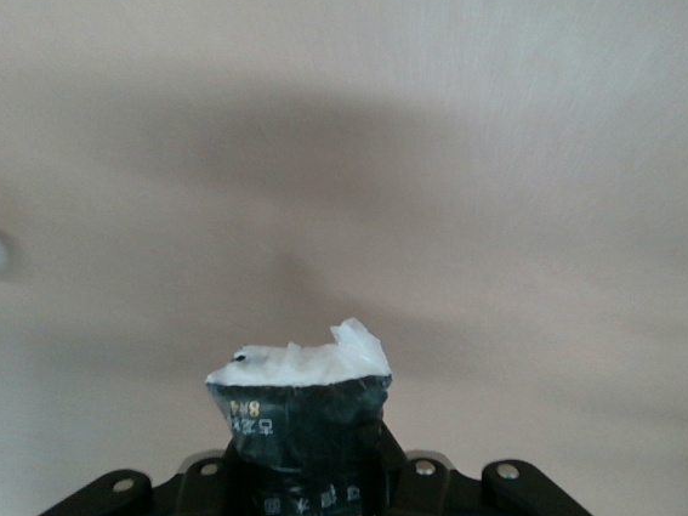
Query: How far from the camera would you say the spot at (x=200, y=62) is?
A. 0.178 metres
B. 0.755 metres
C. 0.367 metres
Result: A. 0.178 metres
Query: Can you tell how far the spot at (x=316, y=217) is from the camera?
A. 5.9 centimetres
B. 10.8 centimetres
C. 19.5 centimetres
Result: C. 19.5 centimetres
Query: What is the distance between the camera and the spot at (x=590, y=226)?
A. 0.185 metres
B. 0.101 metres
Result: A. 0.185 metres
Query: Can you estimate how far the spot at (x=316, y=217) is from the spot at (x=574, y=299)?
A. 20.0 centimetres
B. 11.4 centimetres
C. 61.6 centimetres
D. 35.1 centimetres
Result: B. 11.4 centimetres
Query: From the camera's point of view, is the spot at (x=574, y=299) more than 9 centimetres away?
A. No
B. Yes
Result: B. Yes
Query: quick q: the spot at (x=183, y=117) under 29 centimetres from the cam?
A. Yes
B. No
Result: A. Yes
